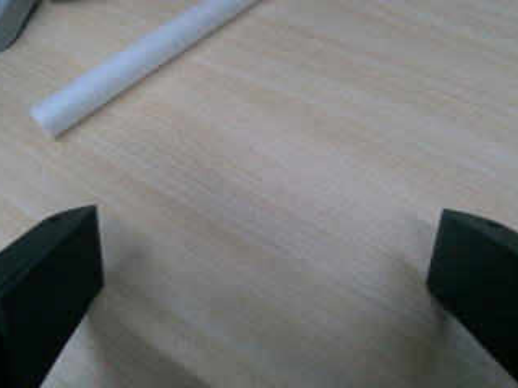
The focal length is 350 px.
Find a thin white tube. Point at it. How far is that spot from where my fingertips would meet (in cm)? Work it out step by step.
Where the fingertips would meet: at (257, 214), depth ≈ 11.2 cm
Thin white tube: at (99, 84), depth ≈ 12.1 cm
Ahead = object depth − fingertip depth = 12.1 − 11.2 = 0.9 cm
Right of the fingertips ≈ -5.4 cm
Down from the fingertips ≈ -4.4 cm
Total distance = √(ahead² + right² + down²) = √(0.9² + (-5.4)² + (-4.4)²) = 7.0 cm
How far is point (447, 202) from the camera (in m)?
0.11
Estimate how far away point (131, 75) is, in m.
0.13
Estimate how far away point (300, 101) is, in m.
0.13
